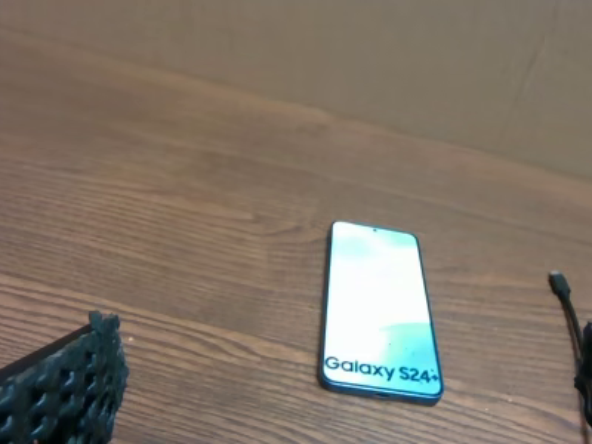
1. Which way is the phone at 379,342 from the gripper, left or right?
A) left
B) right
B
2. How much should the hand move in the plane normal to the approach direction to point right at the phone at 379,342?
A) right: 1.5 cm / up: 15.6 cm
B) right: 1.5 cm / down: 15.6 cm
B
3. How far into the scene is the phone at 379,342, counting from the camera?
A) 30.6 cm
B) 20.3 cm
A
